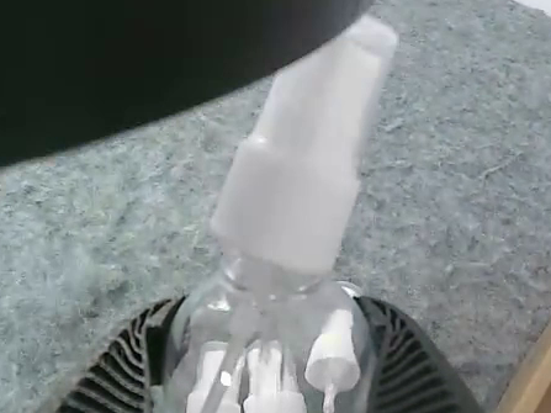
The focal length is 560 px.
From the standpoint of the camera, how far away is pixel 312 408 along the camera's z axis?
10.7 centimetres

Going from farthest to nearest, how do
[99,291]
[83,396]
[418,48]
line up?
[418,48]
[99,291]
[83,396]

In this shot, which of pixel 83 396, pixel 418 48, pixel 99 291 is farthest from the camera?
pixel 418 48

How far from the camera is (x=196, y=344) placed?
108 mm

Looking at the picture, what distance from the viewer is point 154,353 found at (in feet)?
0.355

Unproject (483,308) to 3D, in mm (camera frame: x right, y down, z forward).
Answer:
(95, 47, 258)

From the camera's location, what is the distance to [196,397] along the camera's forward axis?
105mm

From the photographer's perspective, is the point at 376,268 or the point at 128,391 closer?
the point at 128,391

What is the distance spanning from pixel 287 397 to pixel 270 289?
0.021 meters

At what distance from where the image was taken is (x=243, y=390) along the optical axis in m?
0.105

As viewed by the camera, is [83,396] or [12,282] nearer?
[83,396]

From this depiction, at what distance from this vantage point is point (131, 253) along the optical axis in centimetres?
26.7

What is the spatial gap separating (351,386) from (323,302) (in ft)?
0.054

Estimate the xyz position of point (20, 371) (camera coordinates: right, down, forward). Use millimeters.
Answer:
(-105, 68, 234)

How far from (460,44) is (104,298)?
289mm

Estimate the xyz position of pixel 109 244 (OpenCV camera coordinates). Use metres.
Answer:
(-0.079, 0.018, 0.269)

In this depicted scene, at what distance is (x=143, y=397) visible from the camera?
3.64 inches

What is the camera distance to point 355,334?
0.109 meters

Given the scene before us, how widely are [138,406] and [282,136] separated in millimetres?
49

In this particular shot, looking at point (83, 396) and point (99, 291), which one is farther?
point (99, 291)

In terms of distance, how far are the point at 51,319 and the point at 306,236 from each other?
0.188m

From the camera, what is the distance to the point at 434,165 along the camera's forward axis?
0.312 metres

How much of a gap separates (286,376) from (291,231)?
0.097 ft
